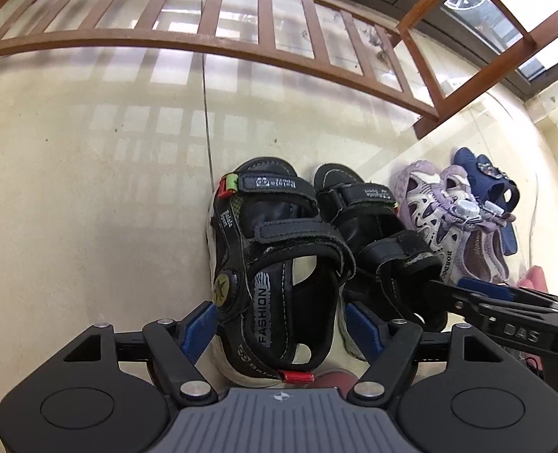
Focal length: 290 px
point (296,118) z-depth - 34.1 centimetres.
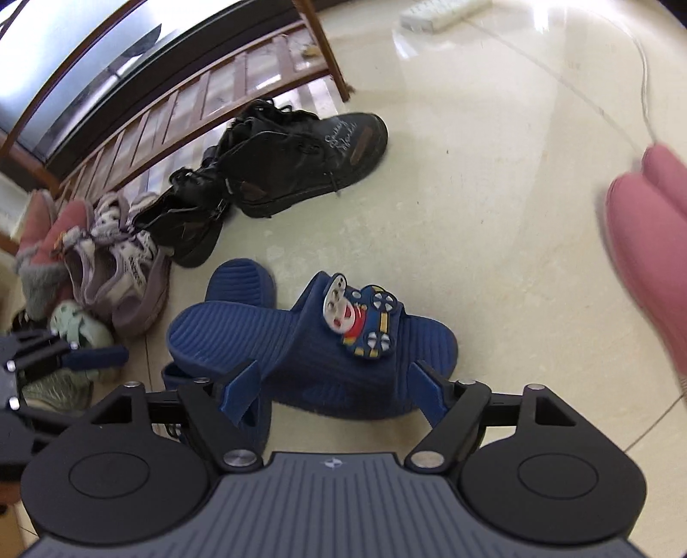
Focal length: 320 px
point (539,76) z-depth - 27.9 centimetres.
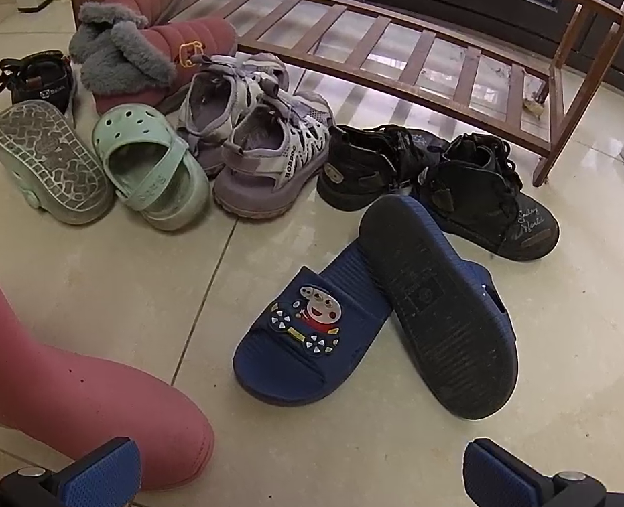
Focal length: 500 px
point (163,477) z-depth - 30.0 centimetres.
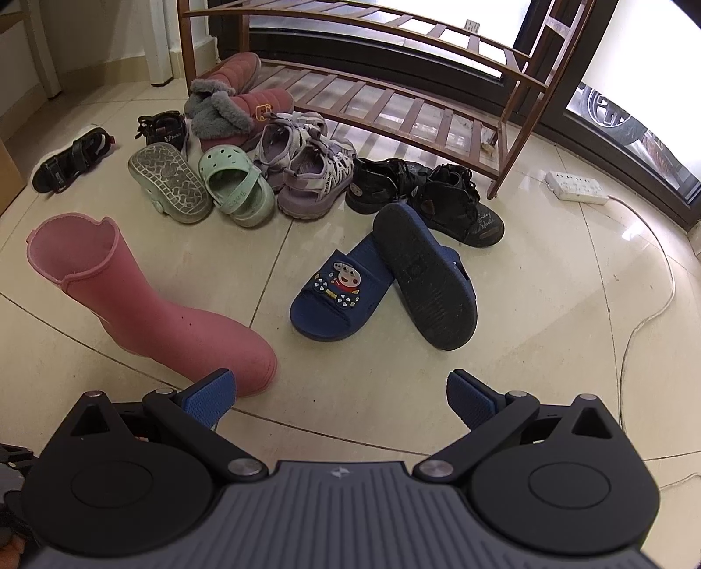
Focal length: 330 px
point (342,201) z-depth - 49.7 centimetres.
